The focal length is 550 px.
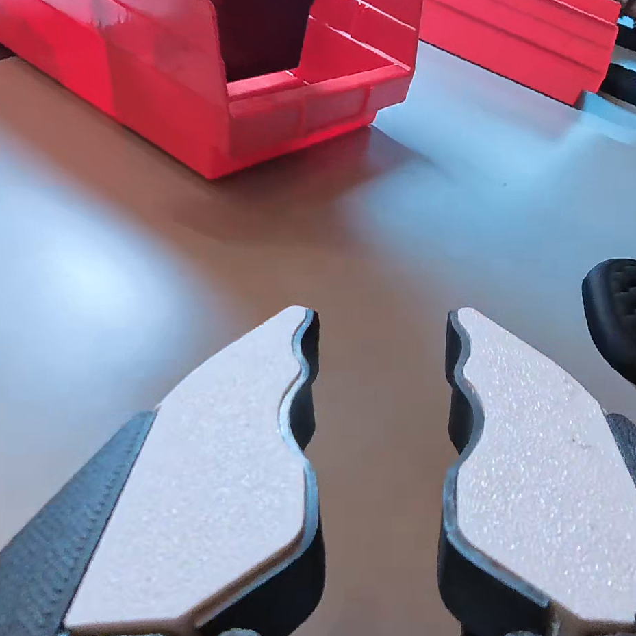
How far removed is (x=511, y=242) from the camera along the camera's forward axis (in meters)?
0.389

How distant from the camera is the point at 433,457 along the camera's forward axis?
238 mm

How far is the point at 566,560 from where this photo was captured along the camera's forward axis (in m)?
0.064

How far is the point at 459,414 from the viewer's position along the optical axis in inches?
3.90

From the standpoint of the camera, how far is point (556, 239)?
407 millimetres

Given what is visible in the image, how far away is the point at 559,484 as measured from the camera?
0.075m

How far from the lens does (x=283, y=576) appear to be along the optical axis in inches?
2.68

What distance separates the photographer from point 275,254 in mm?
323

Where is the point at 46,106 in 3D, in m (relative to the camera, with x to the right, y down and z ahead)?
(-0.167, -0.131, 0.387)

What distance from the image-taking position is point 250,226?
0.336 metres

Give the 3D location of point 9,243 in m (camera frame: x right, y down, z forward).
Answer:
(-0.143, -0.033, 0.286)
